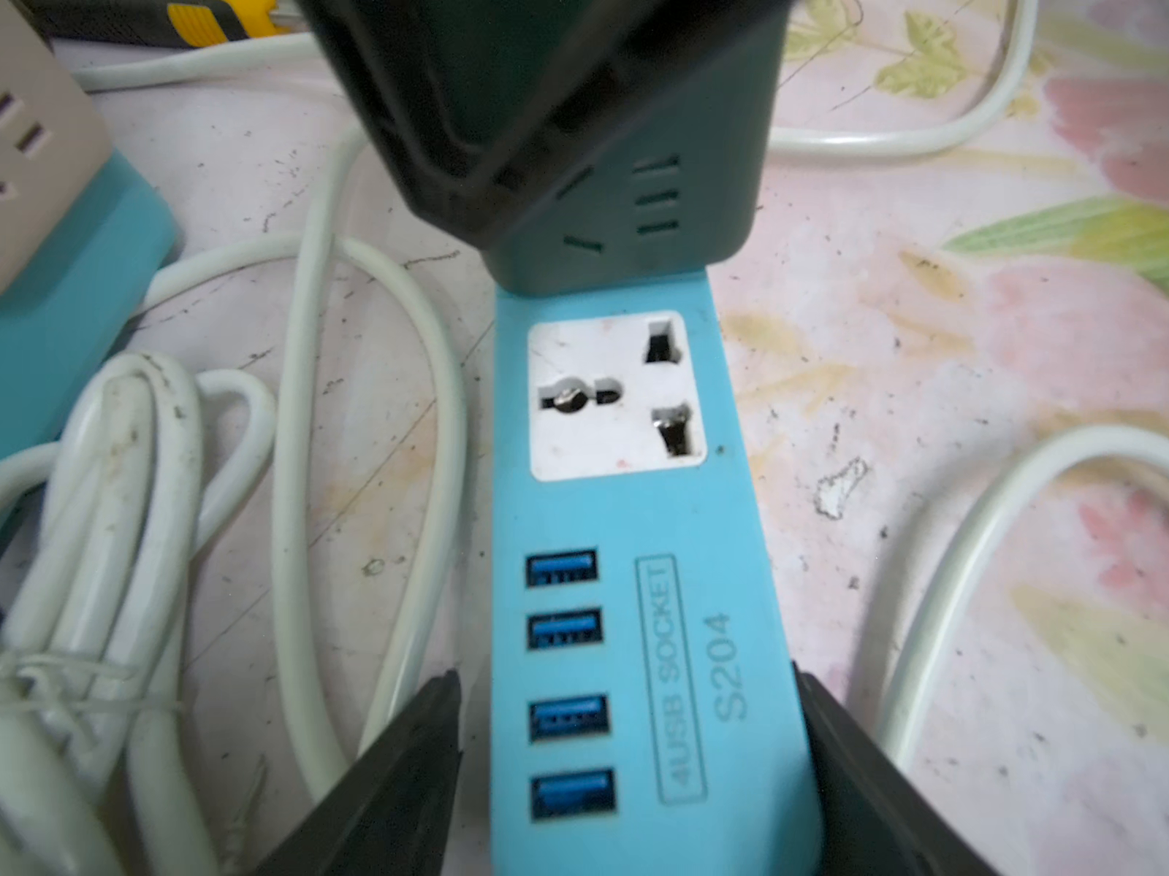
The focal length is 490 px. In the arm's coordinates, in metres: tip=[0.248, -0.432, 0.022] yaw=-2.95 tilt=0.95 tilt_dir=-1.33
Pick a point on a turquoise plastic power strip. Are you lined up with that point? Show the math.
Turquoise plastic power strip: pixel (652, 750)
Going straight down, the gripper lands at: (620, 703)
Offset right in the image ≈ 0.006 m
Offset up in the image ≈ -0.005 m
Image right, in the arm's axes = (cos(yaw), sin(yaw)) = (cos(-2.95), sin(-2.95)) = (-0.982, -0.190)
Image up, in the arm's axes = (-sin(yaw), cos(yaw)) = (0.190, -0.982)
Move = offset right · image right + offset up · image up = 0.006 · (-0.982, -0.190) + (-0.005) · (0.190, -0.982) = (-0.007, 0.004) m
New position = tip + move = (0.248, -0.432) + (-0.007, 0.004) = (0.241, -0.428) m
Distance to move = √((-0.007)² + 0.004²) = 0.008 m
Lined up (within 0.02 m)? 0.008 < 0.02, so yes
